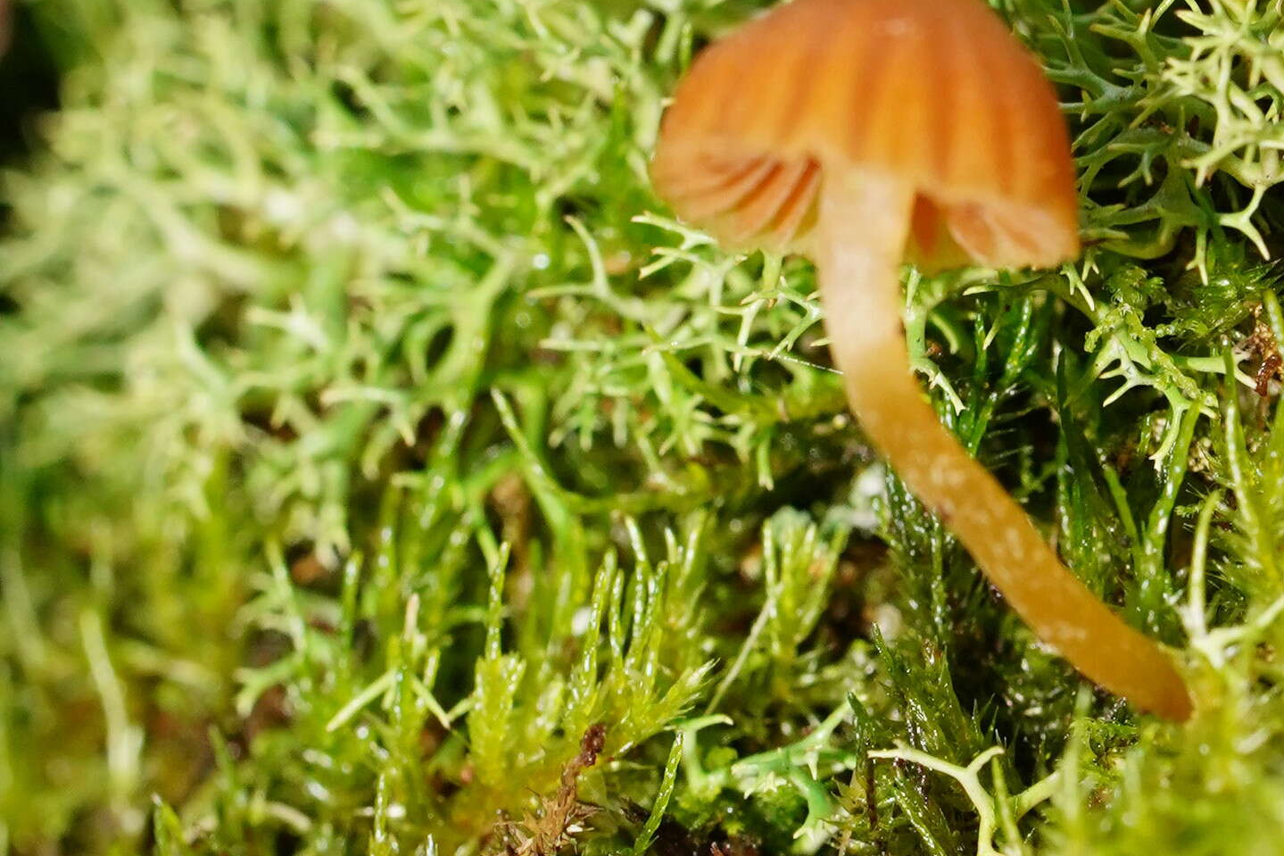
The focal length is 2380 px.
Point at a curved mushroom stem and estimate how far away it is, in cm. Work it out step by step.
Pixel: (944, 461)
Edge pixels: (823, 176), (1169, 718)
Span in the image = sqrt((1169 - 823)**2 + (718 - 176)**2) = 643 px
Actual span ~ 1.8 cm
Distance = focal length * actual span / span in the image = 2380 * 1.8 / 643 = 6.7 cm
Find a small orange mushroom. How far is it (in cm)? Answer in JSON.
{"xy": [892, 188], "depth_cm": 6.5}
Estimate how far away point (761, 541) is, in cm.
7.7
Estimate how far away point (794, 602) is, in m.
0.07
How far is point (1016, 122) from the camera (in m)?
0.06
